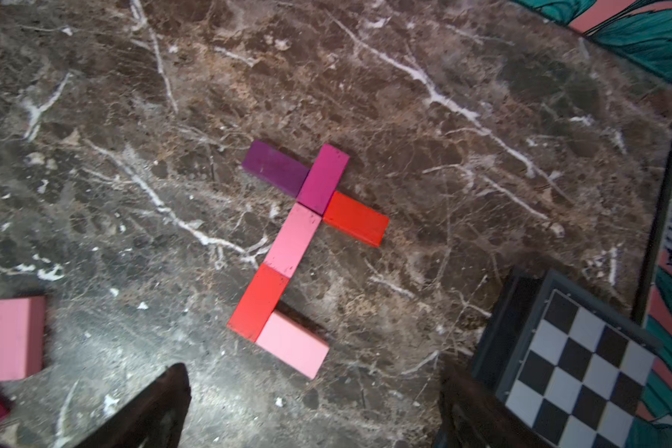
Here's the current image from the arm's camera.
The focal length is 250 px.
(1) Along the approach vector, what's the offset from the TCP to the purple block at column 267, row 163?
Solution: In the pointing direction, the distance still to close between the jaws and the purple block at column 267, row 163 is 17.9cm.
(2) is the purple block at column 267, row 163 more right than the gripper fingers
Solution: No
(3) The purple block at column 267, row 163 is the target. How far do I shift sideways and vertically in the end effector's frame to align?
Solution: In gripper coordinates, pointing the fingers straight at the purple block at column 267, row 163 calls for a shift of 4.5cm left and 3.4cm up.
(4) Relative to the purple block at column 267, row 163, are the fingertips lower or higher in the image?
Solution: In the image, the fingertips appear lower than the purple block at column 267, row 163.
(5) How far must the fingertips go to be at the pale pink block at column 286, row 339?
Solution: Measured at the fingertips, my distance to the pale pink block at column 286, row 339 is 14.0cm.
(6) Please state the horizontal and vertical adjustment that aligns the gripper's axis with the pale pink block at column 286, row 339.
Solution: Aligning the claw with the pale pink block at column 286, row 339 in the gripper's frame takes 2.4cm left and 9.5cm down.
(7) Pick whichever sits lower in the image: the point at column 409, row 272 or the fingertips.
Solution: The fingertips are lower in the image.
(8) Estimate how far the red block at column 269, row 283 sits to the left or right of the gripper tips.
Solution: The lateral move that lines the hand up with the red block at column 269, row 283 is 4.1cm left.
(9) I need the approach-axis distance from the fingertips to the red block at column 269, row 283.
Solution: The gripper's remaining advance to be level with the red block at column 269, row 283 is 12.3cm.
